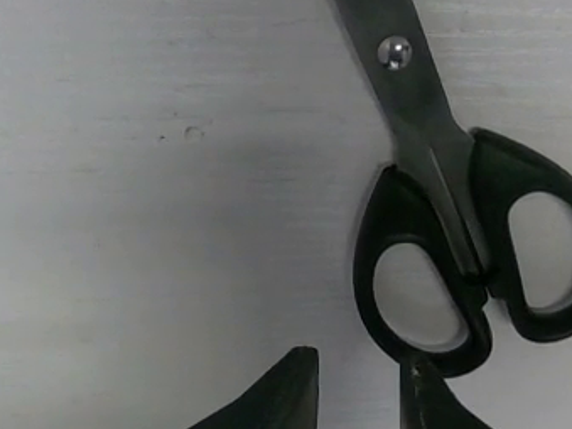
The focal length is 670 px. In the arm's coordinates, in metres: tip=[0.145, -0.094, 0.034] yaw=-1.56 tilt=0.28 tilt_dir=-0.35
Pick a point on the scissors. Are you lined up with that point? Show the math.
Scissors: pixel (469, 217)
Spot straight below the gripper: (350, 301)
Offset right in the picture ≈ 0.029 m
Offset up in the picture ≈ 0.023 m
Picture right, in the arm's axes = (cos(yaw), sin(yaw)) = (cos(-1.56), sin(-1.56)) = (0.011, -1.000)
Picture up, in the arm's axes = (-sin(yaw), cos(yaw)) = (1.000, 0.011)
Move = offset right × picture right + offset up × picture up = 0.029 × (0.011, -1.000) + 0.023 × (1.000, 0.011) = (0.023, -0.029) m
Goal = tip + move = (0.145, -0.094) + (0.023, -0.029) = (0.168, -0.123) m
Distance to move = √(0.023² + (-0.029)²) = 0.037 m
Lined up (within 0.02 m)? 0.037 ≥ 0.02, so no
